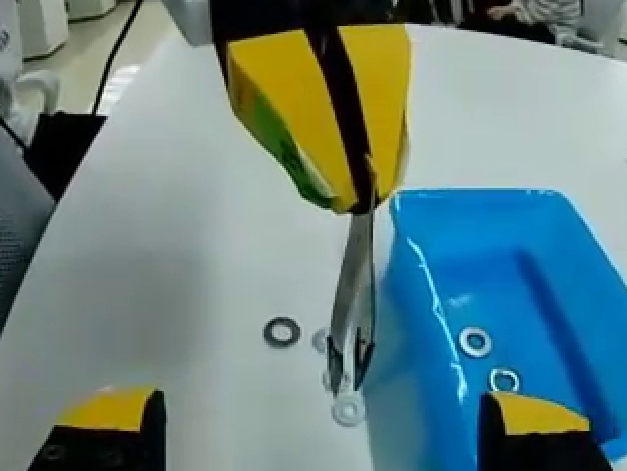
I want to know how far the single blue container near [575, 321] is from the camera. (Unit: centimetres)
21.6 cm.
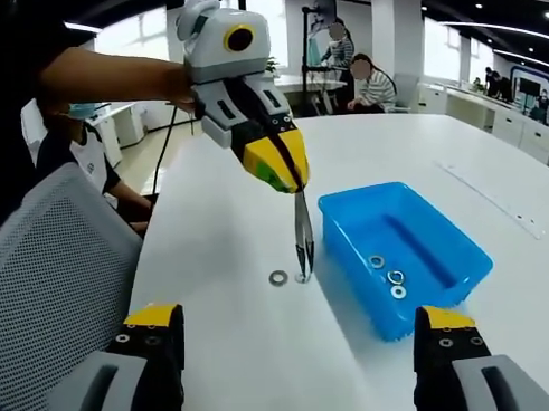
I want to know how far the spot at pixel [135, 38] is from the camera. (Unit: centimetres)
293.2 cm.
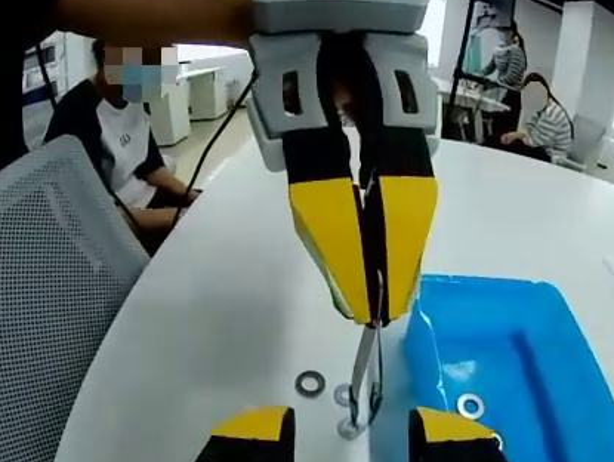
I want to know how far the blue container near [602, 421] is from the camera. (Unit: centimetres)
9.1 cm.
